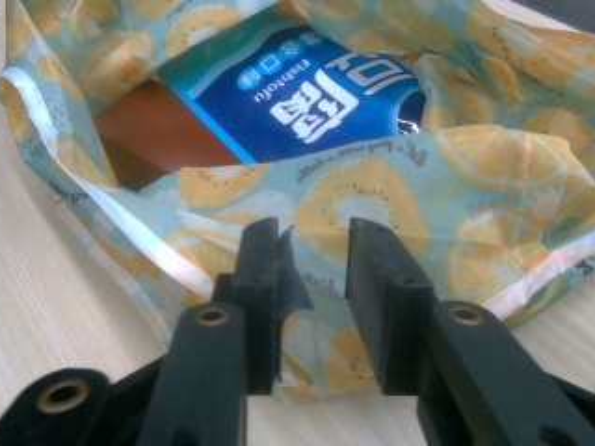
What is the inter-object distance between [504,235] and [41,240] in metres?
0.24

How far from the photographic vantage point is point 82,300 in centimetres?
21.4

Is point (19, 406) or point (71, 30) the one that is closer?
point (19, 406)

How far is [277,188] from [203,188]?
0.04 meters

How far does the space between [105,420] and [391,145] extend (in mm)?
127

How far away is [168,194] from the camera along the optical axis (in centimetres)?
18.3

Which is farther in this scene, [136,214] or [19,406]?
[136,214]

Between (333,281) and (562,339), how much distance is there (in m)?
0.16

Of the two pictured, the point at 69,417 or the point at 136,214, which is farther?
the point at 136,214

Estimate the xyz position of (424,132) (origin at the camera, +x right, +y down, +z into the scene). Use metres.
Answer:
(0.046, -0.033, 0.150)

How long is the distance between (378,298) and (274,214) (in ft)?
0.27

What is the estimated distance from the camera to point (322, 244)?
120 mm

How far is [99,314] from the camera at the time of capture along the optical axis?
210 mm

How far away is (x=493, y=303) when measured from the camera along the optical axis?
13.4cm

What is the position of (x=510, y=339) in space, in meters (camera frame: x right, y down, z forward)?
(0.033, 0.018, 0.065)

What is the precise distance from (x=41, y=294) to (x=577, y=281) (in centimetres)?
28.6

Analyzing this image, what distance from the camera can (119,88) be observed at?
0.23 meters

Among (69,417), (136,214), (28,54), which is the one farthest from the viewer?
(28,54)

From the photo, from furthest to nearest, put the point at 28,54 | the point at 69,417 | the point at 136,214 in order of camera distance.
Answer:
the point at 28,54
the point at 136,214
the point at 69,417

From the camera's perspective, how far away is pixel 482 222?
0.465 feet

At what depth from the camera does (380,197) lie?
142mm

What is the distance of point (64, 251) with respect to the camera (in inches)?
9.05

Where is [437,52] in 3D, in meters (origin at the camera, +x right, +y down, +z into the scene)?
(0.070, -0.086, 0.207)
